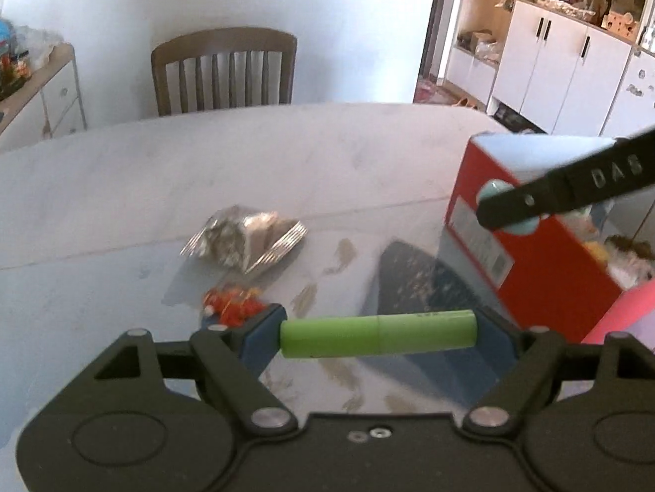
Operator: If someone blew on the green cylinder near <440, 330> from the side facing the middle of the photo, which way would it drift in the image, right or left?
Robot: Right
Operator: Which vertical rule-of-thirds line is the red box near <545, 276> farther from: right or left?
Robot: Left
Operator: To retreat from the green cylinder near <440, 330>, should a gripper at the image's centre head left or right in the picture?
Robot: Left
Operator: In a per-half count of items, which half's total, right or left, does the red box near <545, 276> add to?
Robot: Right
